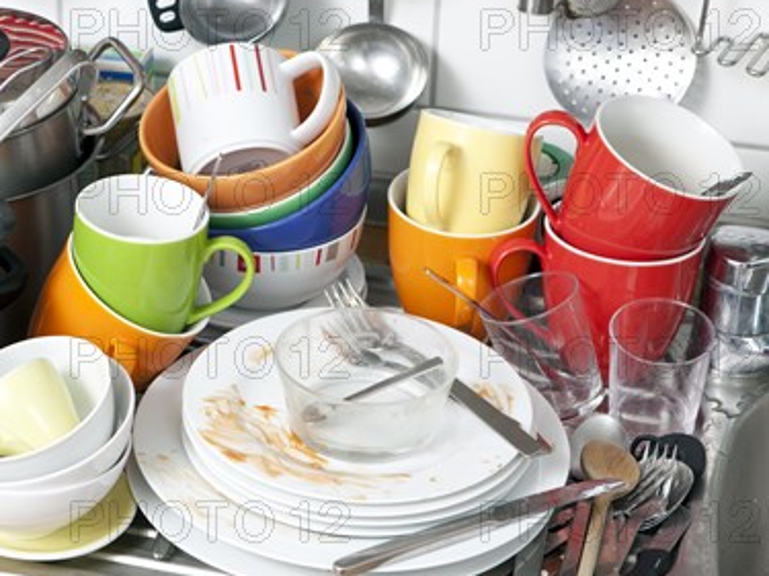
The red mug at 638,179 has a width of 0.14 meters.
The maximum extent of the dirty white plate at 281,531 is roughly 0.25 meters.
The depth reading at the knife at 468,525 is 1.50 meters.
